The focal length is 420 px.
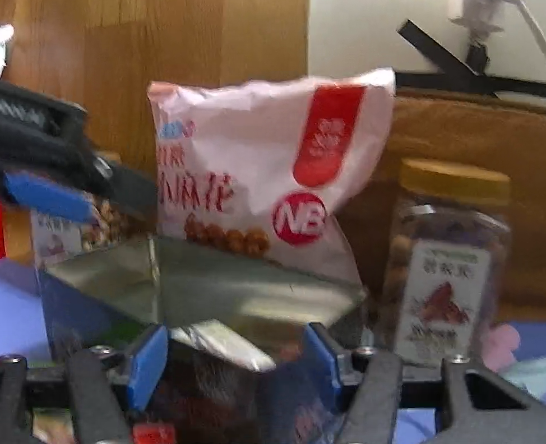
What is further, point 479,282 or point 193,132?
point 193,132

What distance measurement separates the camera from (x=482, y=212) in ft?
0.904

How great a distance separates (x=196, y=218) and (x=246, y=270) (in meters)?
0.094

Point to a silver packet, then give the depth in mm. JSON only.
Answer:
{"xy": [227, 341], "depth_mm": 188}

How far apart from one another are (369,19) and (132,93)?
0.269m

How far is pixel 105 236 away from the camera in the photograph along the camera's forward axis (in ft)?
1.313

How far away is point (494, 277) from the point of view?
10.79 inches

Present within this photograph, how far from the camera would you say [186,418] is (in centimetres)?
19.1

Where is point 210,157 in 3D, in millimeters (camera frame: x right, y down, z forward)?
(-54, -56, 356)

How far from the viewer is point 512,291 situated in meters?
0.367

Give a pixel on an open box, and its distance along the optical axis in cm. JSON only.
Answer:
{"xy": [238, 282], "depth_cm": 27.2}

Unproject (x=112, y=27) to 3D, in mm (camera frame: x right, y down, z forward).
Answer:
(-183, -230, 422)

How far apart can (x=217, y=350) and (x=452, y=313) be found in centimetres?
19.4

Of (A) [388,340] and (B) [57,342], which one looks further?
(A) [388,340]

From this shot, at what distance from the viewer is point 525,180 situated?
0.337 m

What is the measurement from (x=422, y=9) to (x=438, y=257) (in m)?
0.241

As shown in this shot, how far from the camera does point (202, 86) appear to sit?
0.415 metres

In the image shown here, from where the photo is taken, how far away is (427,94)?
35.4cm

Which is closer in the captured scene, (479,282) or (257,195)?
(479,282)
